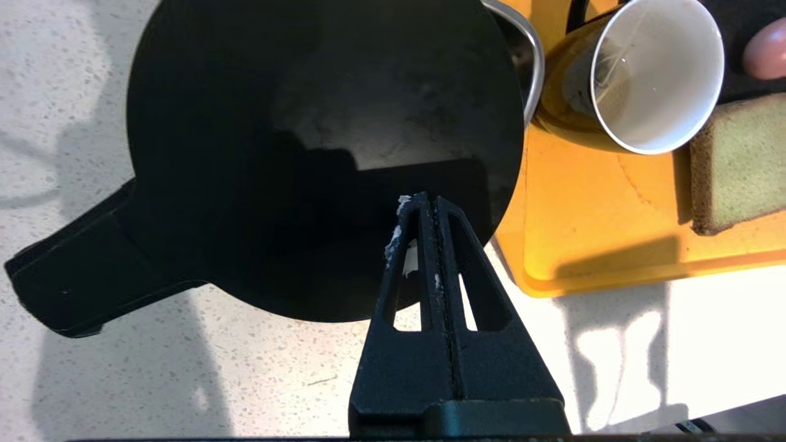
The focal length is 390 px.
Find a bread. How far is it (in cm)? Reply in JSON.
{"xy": [736, 159], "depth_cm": 32.4}
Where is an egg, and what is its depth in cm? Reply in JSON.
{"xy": [768, 49], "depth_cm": 30.1}
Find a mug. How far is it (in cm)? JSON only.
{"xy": [651, 79], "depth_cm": 26.4}
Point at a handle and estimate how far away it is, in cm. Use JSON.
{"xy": [73, 282], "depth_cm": 11.9}
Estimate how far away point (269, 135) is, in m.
0.115
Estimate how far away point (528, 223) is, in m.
0.342
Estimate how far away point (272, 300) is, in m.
0.134
